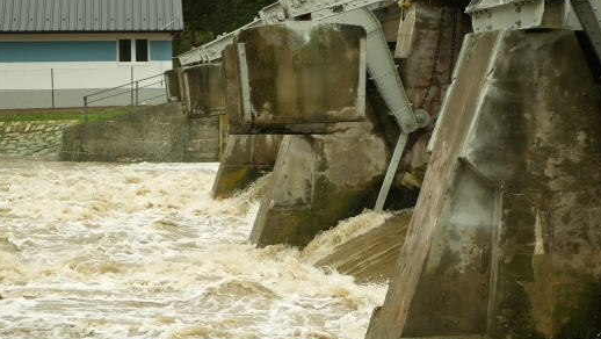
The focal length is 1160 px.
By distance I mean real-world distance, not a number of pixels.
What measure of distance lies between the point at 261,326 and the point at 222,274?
2862 mm

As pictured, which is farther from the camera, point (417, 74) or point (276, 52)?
point (417, 74)

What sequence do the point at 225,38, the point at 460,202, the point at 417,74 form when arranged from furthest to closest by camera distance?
the point at 225,38
the point at 417,74
the point at 460,202

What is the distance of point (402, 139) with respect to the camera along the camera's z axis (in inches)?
569

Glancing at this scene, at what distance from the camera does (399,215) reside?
14.2m

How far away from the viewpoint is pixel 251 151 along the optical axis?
67.4 ft

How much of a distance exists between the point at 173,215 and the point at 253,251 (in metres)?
5.20

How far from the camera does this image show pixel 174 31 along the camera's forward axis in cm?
4334

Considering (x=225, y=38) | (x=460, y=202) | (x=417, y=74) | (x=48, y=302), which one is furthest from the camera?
(x=225, y=38)

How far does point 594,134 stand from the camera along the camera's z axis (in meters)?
7.48

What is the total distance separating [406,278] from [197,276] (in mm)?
5727

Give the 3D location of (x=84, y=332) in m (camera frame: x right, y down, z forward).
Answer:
(-1.89, 1.43, 10.26)

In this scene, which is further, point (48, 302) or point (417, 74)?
point (417, 74)

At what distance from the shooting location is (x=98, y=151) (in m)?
32.7

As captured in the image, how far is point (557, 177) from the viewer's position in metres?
7.41

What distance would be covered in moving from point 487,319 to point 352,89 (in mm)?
3092

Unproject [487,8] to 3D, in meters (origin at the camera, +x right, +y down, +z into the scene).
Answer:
(1.28, -1.09, 7.90)

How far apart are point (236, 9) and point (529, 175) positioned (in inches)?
1982

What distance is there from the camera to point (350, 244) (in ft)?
44.9

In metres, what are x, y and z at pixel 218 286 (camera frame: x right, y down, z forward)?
(-0.86, 1.23, 12.28)

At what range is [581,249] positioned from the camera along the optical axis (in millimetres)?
7442

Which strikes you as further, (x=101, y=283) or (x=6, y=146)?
(x=6, y=146)

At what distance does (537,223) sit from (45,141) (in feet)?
97.4
